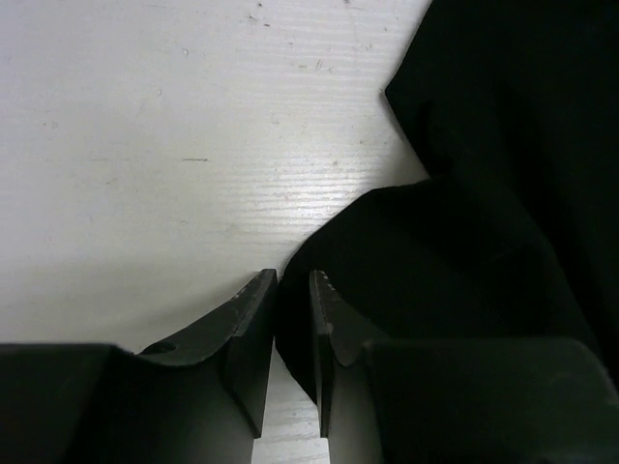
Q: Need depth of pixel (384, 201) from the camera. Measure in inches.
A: ~6 inches
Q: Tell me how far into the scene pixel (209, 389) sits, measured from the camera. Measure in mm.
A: ~64 millimetres
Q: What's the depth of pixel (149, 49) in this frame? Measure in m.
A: ~0.15 metres
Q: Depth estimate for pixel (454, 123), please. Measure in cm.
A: ~17 centimetres
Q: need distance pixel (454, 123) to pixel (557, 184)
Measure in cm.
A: ~6 centimetres
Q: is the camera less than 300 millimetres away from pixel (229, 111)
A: yes
